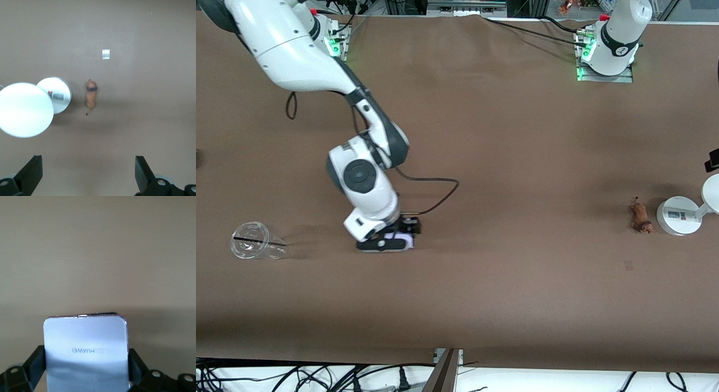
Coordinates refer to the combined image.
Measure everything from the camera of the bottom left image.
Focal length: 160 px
Depth reading at the spot at [77, 210]? (in mm) Digits only. Answer: 208
Compared with the spot at [73, 243], is the phone at pixel [84, 339] farther from the camera? True or false? Answer: false
Please compare the spot at [88, 359] and the spot at [150, 285] and say which is nearer to the camera. Answer: spot at [88, 359]
Ranking the spot at [115, 344] and the spot at [10, 222] by distance from the camera, which comes out farther? Answer: spot at [10, 222]
